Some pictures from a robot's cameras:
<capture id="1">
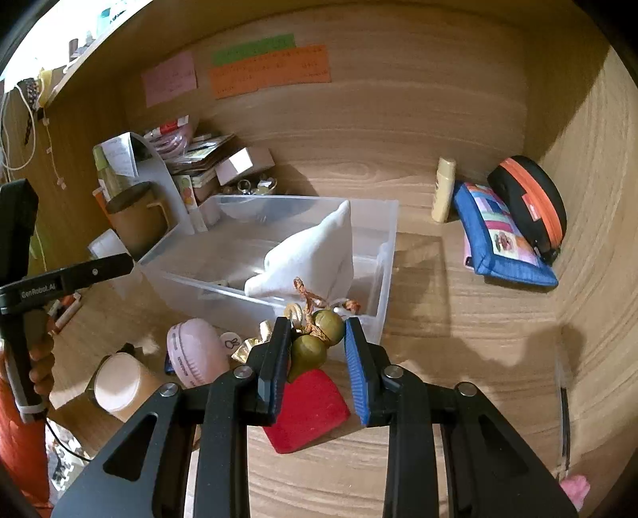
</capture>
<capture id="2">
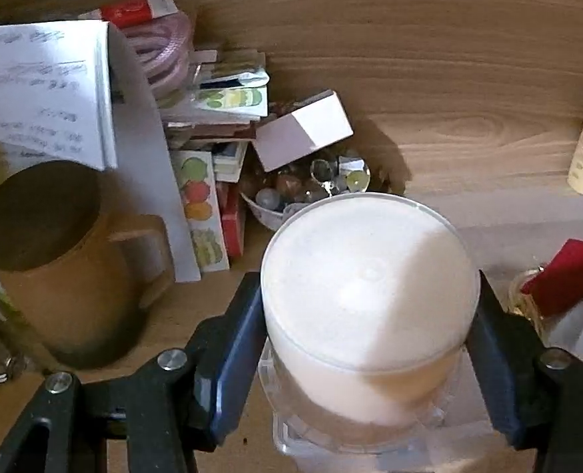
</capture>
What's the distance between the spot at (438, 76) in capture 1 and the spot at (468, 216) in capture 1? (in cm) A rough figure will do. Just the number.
21
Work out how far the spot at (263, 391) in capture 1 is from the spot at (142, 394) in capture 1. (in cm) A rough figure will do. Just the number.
13
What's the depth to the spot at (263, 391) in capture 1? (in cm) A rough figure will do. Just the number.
7
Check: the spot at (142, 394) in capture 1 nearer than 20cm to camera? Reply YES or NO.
YES
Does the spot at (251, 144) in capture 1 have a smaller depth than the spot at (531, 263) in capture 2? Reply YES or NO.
NO
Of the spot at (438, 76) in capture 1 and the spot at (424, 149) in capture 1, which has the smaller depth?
spot at (438, 76) in capture 1
